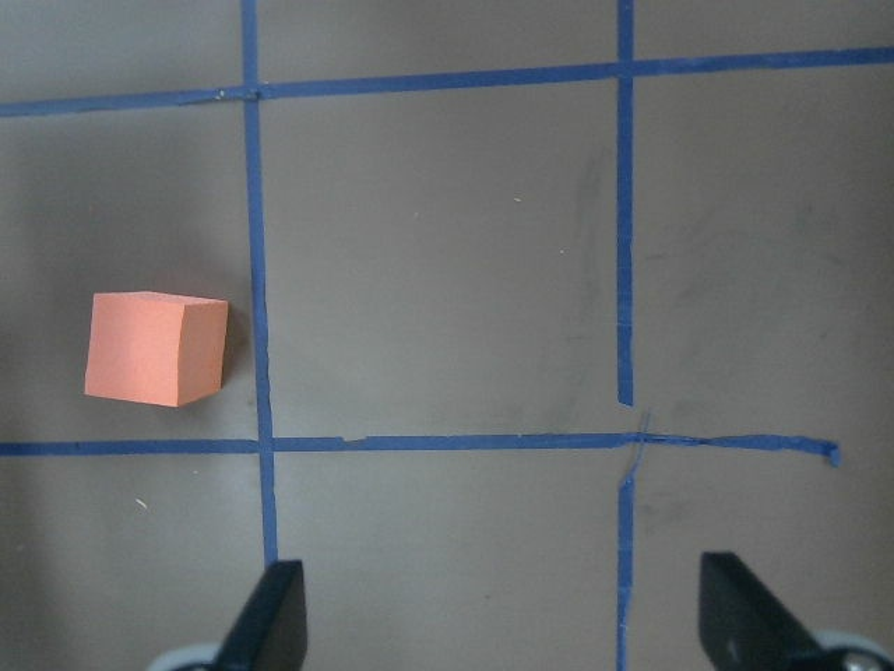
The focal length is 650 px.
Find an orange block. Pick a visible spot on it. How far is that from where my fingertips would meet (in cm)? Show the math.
Where the fingertips would meet: pixel (498, 571), depth ≈ 16.0 cm
Orange block: pixel (157, 343), depth ≈ 38.2 cm
Ahead = object depth − fingertip depth = 38.2 − 16.0 = 22.2 cm
Right of the fingertips ≈ -18.4 cm
Down from the fingertips ≈ -5.5 cm
Straight-line distance = √(ahead² + right² + down²) = √(22.2² + (-18.4)² + (-5.5)²) = 29.4 cm
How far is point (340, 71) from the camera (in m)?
0.418
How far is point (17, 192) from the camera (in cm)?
44.4
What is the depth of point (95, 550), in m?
0.465
